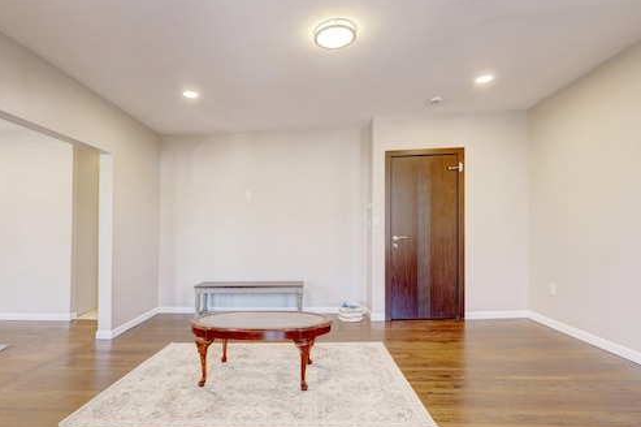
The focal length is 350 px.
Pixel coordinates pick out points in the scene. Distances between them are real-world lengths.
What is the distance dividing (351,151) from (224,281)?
2.46 meters

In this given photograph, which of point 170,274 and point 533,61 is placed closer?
point 533,61

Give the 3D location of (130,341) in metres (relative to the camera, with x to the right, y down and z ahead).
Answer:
(-1.90, 1.28, 3.29)

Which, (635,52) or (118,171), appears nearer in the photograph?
(635,52)

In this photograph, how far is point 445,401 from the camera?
223 cm

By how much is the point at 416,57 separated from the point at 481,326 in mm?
2940

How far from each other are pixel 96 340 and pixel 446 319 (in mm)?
3923

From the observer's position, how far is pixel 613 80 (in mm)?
3280

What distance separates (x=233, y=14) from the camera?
225cm

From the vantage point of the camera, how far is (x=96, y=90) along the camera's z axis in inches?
128

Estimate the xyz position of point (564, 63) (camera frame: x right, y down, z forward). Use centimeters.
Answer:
(204, -126, 326)

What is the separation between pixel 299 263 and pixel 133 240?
2.11 m

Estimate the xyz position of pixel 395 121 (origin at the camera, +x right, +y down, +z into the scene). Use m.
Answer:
(0.89, -1.10, 4.47)

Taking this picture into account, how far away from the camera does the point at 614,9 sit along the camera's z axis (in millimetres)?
2528

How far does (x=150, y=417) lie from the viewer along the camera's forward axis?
1.88 m

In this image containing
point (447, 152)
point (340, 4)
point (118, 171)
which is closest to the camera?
point (340, 4)

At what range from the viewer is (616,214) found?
321cm

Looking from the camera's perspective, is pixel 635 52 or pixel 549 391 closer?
pixel 549 391

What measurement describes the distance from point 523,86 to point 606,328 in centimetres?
235

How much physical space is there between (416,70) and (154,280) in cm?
393

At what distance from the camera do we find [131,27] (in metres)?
2.32

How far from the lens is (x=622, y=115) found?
126 inches

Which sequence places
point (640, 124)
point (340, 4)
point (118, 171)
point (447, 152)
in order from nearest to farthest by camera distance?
point (340, 4) < point (640, 124) < point (118, 171) < point (447, 152)
